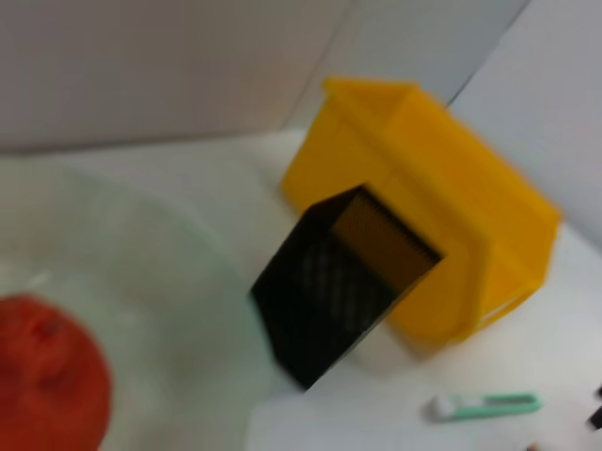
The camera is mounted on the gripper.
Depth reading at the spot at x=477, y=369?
48.6cm

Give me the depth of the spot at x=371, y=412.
39.3cm

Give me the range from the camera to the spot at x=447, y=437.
41.1cm

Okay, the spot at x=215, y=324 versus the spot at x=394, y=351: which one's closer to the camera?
the spot at x=215, y=324

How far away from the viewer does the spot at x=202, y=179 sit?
49.2cm

